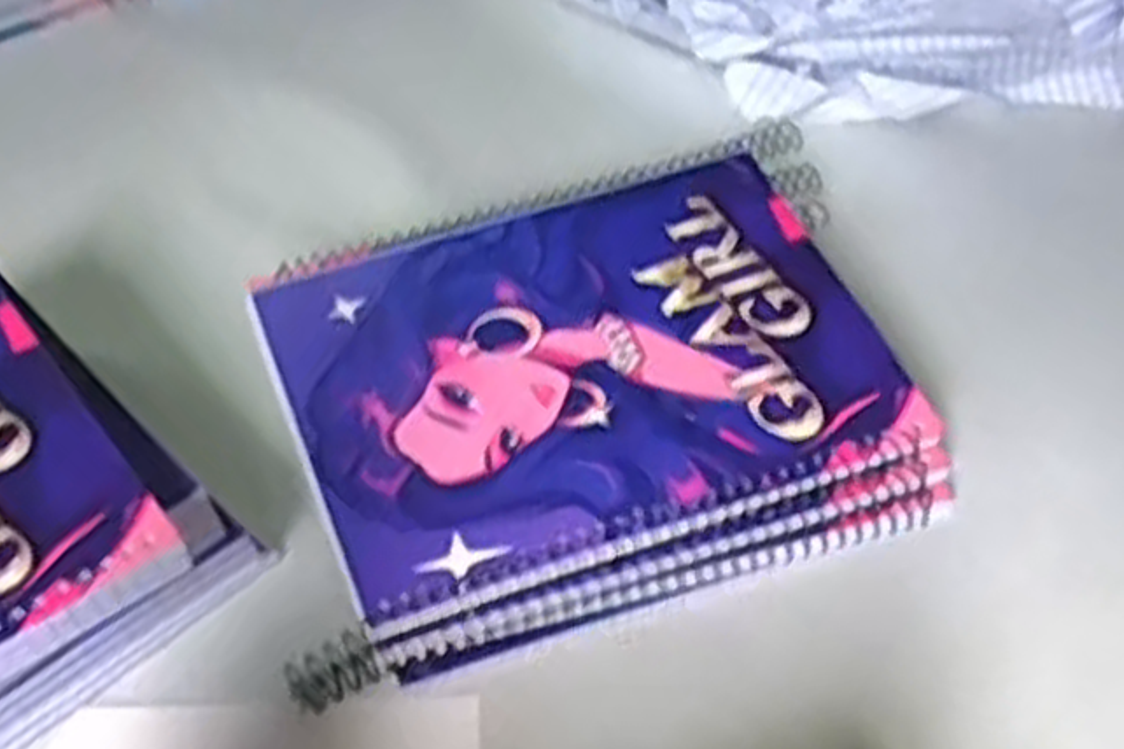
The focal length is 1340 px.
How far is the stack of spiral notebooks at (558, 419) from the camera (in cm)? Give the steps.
Edges: (286, 666), (948, 468)
True size ≈ 24.4 cm
Apparent size = √((948 − 286)² + (666 − 468)²) = 691 px
Distance from the camera = focal length × true size ÷ apparent size = 1340 × 24.4 ÷ 691 = 47.3 cm
